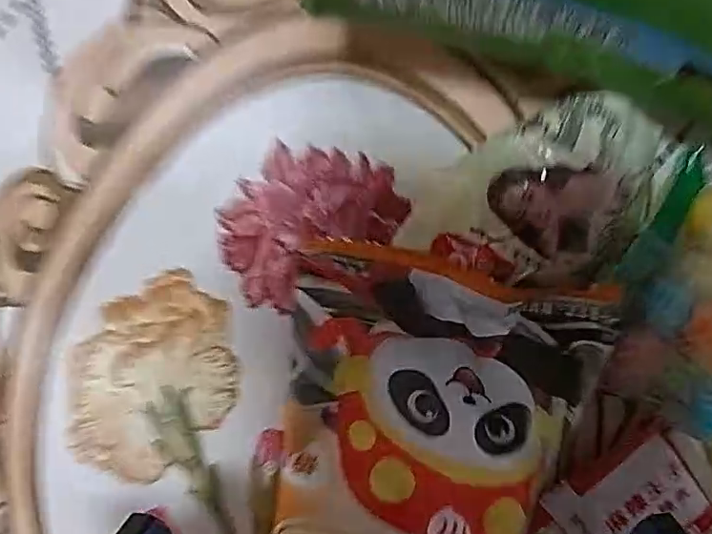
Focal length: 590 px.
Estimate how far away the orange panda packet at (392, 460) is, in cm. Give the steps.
Real span ≈ 5.5 cm
Edges: (283, 443), (546, 485)
Span in pixels = √((546 - 283)² + (485 - 443)²) = 266 px
Distance = focal length · real span / span in pixels = 590 · 5.5 / 266 = 12.2 cm
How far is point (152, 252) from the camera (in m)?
0.12
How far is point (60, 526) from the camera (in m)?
0.12
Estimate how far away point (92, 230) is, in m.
0.12
